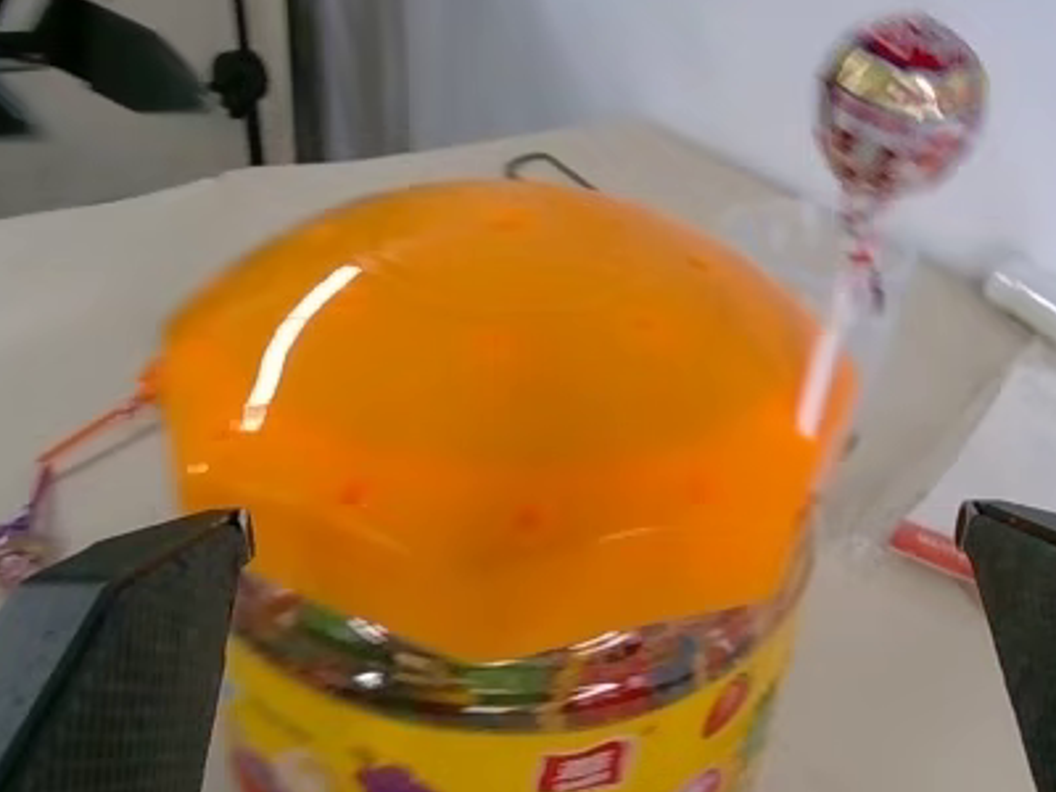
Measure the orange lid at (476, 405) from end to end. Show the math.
Real size ~ 13.2 cm
Endpoints: (196, 296), (803, 532)
Size in the image = sqrt((803 - 196)**2 + (532 - 296)**2) = 651 px
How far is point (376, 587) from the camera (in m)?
0.174
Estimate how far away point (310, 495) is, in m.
0.174
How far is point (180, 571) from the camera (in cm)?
8.6
